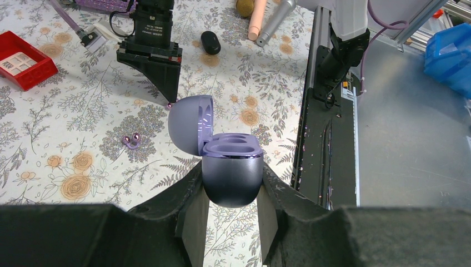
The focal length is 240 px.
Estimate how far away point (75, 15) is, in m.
0.518
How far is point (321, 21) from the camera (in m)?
0.746
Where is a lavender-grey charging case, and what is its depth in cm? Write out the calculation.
Location: (231, 152)
Edge pixels: (187, 97), (253, 200)
Span in pixels = √((253 − 187)² + (200 − 97)²) = 122 px
Real span ≈ 5.3 cm
Distance from the camera = focal length × real span / span in pixels = 240 × 5.3 / 122 = 10.4 cm
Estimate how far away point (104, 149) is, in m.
0.395
